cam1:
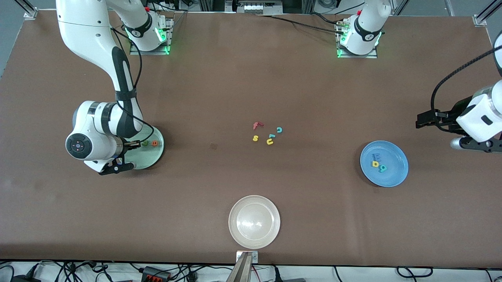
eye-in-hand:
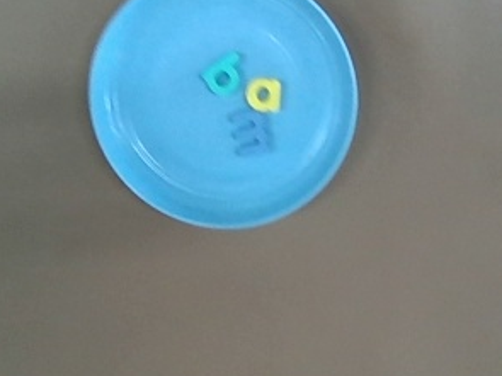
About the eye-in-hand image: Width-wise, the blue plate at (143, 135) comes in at 20.1 cm.
